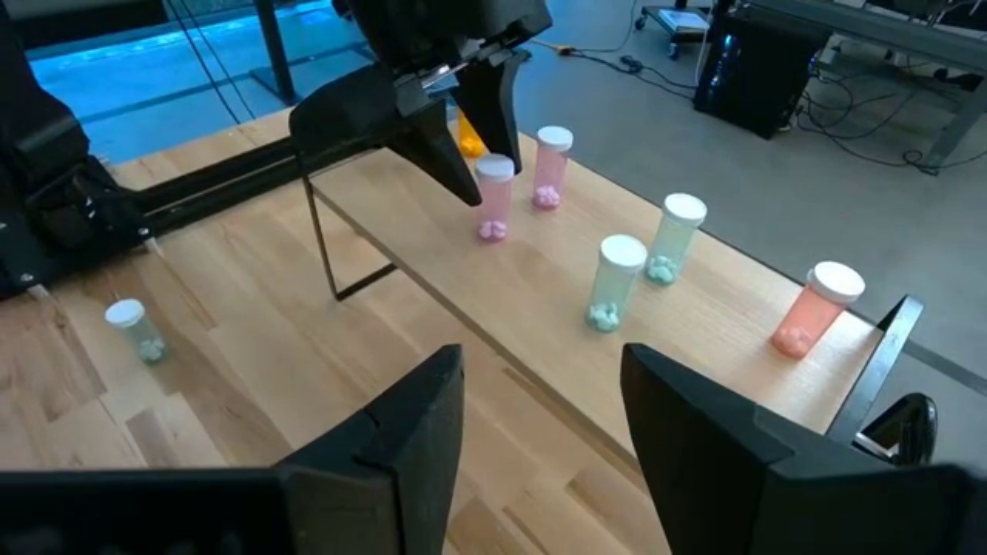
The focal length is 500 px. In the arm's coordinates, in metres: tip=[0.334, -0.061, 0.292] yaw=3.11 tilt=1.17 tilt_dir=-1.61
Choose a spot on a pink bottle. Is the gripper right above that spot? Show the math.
Pink bottle: pixel (835, 282)
Spot straight below the gripper: below the image
Offset right in the image: about 0.174 m
Offset up in the image: about 0.132 m
Image right, in the arm's axes = (cos(yaw), sin(yaw)) = (cos(3.11), sin(3.11)) = (-1.000, 0.032)
Image up, in the arm's axes = (-sin(yaw), cos(yaw)) = (-0.032, -1.000)
Move = offset right * image right + offset up * image up = 0.174 * (-1.000, 0.032) + 0.132 * (-0.032, -1.000) = (-0.178, -0.126) m
Target = tip + move = (0.334, -0.061) + (-0.178, -0.126) = (0.156, -0.187) m
Length of the move = sqrt((-0.178)^2 + (-0.126)^2) = 0.218 m
Lined up (within 0.02 m)? 0.218 >= 0.02, so no
